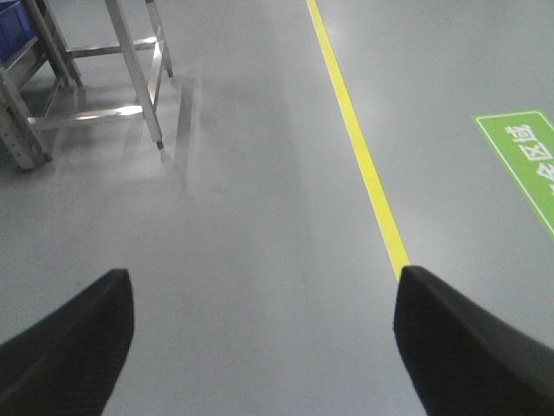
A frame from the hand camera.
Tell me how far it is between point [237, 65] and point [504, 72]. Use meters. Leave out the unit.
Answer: 1.26
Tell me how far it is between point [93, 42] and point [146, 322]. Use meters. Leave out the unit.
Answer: 1.88
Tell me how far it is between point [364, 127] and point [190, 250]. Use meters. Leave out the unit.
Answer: 0.88
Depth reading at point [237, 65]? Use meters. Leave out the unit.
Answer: 2.20
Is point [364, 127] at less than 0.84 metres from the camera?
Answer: No.
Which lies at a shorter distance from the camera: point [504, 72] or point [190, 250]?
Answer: point [190, 250]
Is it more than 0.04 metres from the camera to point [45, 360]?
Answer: Yes.
